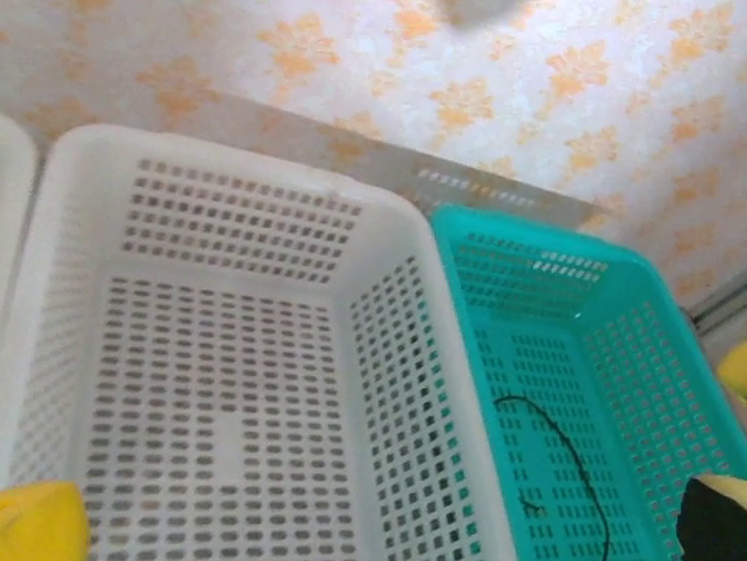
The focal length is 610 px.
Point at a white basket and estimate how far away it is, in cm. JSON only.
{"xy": [244, 376], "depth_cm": 43.6}
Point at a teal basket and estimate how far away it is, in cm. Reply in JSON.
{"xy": [575, 329], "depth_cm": 62.7}
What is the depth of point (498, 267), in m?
0.550
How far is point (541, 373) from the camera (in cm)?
58.1
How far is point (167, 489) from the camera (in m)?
0.368
